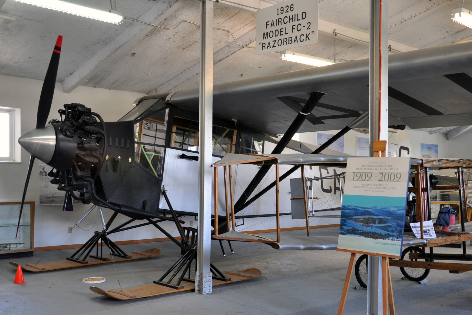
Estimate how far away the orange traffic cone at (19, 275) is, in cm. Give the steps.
Endpoints: (18, 265), (23, 283)
Actual span ≈ 24.8 cm
Span in the image = √((23 - 18)² + (283 - 265)²) = 19 px
Focal length ≈ 380 px
Distance = focal length · actual span / span in the image = 380 · 24.8 / 19 = 496.0 cm
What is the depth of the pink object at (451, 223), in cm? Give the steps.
Endpoints: (453, 214), (446, 231)
Actual span ≈ 24.0 cm
Span in the image = √((453 - 446)² + (231 - 214)²) = 18 px
Distance = focal length · actual span / span in the image = 380 · 24.0 / 18 = 506.7 cm
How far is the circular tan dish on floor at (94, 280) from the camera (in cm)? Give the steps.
Endpoints: (82, 280), (105, 280)
Actual span ≈ 32.3 cm
Span in the image = 105 - 82 = 23 px
Distance = focal length · actual span / span in the image = 380 · 32.3 / 23 = 533.7 cm
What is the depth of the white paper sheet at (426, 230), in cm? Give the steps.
Endpoints: (411, 229), (434, 229)
Actual span ≈ 25.2 cm
Span in the image = 434 - 411 = 23 px
Distance = focal length · actual span / span in the image = 380 · 25.2 / 23 = 416.3 cm
